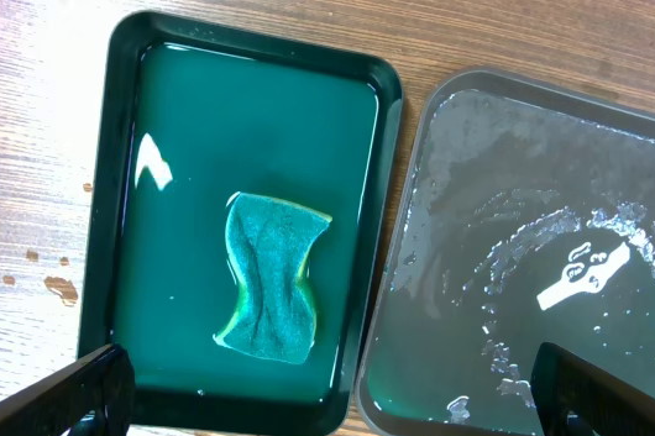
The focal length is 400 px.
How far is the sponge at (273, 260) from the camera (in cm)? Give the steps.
Physical span: about 11.3 cm
Edge pixels: (259, 357), (282, 201)
Apparent span = sqrt((282 - 259)^2 + (357 - 201)^2) = 158 px
Distance from the camera = focal length * physical span / apparent span = 400 * 11.3 / 158 = 28.6 cm
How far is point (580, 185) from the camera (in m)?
0.326
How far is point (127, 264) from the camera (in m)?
0.291
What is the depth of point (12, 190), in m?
0.280
